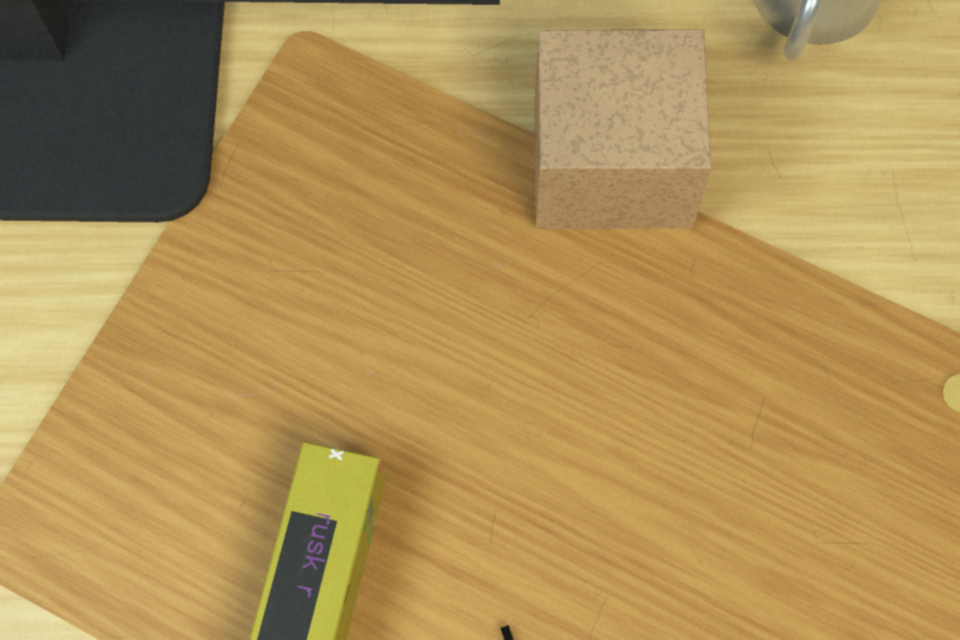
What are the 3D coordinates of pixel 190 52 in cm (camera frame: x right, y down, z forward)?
(-15.7, -14.5, 82.3)

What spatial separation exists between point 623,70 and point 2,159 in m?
0.330

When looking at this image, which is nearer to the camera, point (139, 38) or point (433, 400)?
point (433, 400)

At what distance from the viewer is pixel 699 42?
29.47 inches

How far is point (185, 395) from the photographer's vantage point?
30.30 inches

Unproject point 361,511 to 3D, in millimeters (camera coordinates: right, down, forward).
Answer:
(-55, 89, 704)

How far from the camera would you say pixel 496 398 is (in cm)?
76.8

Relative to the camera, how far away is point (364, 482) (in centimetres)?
70.9

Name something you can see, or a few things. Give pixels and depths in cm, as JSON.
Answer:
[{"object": "box", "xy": [621, 129], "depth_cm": 73.3}]

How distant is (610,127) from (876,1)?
185 millimetres

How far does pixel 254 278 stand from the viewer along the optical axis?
79.0cm

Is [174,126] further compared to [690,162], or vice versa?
[174,126]

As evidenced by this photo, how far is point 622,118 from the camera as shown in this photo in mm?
735

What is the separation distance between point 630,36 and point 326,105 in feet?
0.574

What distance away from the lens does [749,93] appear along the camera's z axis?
82.7cm

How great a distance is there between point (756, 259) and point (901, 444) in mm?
119

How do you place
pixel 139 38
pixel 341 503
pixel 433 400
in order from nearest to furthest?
pixel 341 503, pixel 433 400, pixel 139 38

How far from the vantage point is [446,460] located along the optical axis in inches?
29.82
